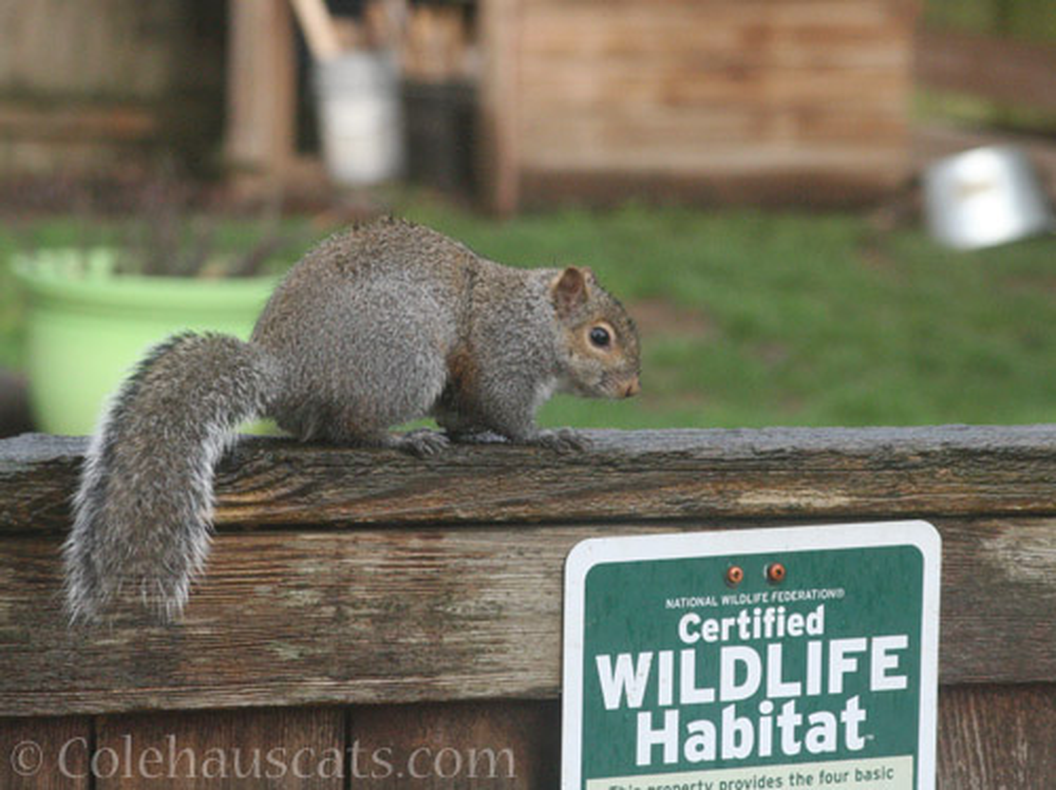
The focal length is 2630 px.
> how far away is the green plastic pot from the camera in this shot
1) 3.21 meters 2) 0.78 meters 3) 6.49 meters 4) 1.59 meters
1)
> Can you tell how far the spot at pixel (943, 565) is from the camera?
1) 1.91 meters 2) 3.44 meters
1)
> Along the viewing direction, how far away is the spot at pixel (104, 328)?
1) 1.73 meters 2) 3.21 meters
2)
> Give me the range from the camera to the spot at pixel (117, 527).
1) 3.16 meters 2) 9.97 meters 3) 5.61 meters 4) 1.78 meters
4)
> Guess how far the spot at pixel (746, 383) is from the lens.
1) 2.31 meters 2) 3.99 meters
2)
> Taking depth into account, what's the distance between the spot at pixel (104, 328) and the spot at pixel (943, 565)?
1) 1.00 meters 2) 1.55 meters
2)
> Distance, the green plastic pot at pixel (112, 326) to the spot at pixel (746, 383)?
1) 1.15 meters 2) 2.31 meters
1)
